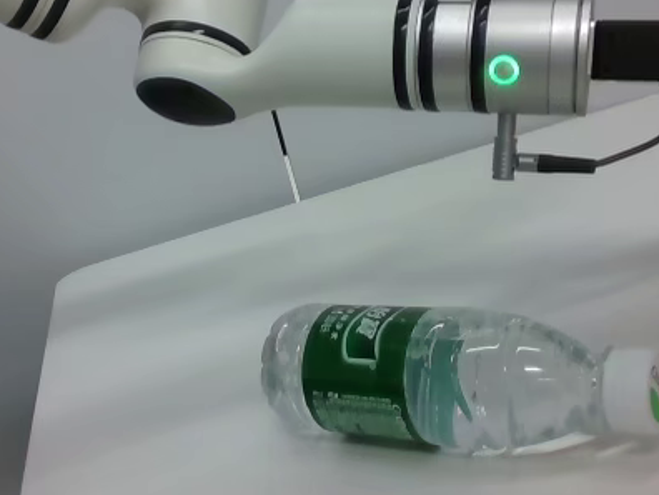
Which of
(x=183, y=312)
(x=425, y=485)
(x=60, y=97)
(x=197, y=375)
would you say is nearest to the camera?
(x=425, y=485)

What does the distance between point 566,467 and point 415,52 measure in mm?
186

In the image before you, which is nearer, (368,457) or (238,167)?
(368,457)

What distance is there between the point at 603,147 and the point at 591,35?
14.62 inches

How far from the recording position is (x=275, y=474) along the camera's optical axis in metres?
0.47

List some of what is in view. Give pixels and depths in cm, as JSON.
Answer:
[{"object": "toppled bottle", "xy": [460, 379], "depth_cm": 41.8}]

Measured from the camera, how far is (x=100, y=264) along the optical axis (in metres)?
0.83

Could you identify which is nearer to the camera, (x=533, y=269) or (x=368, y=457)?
(x=368, y=457)

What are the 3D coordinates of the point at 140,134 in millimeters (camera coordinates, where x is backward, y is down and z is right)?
(-832, -94, -158)

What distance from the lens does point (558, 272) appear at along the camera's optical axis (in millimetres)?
597

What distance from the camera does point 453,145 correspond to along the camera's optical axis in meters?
0.89

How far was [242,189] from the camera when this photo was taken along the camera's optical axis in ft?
2.84

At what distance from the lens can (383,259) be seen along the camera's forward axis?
0.69 metres

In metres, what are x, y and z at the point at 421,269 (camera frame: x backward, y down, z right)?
(-0.653, 0.014, 0.060)

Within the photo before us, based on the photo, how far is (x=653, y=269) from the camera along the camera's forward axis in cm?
57.1

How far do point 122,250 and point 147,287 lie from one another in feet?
0.39

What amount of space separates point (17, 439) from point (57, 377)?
0.29m

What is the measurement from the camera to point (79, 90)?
2.662 ft
